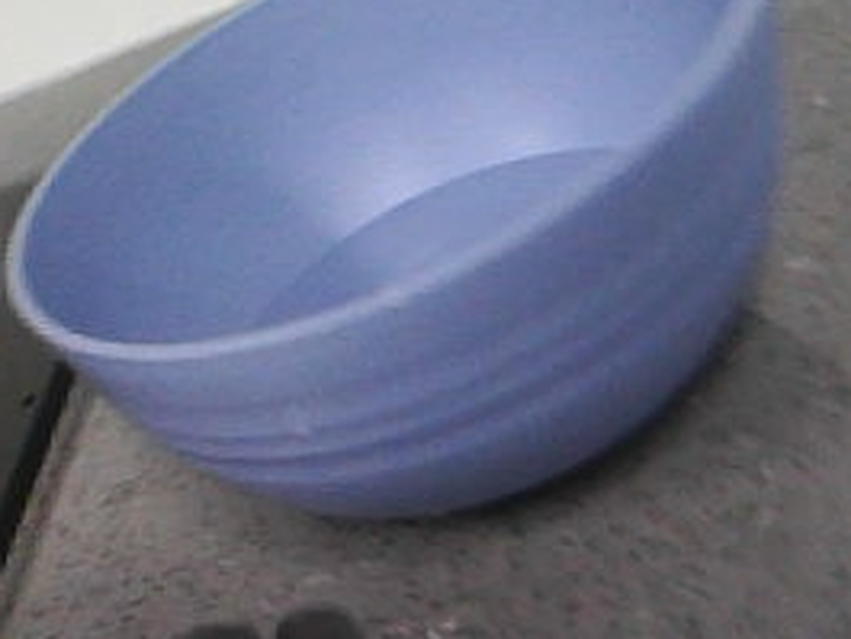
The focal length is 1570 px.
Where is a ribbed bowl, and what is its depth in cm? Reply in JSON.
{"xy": [422, 226], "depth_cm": 34.9}
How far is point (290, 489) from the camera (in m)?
0.26
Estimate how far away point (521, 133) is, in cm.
34.4
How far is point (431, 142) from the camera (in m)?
0.35
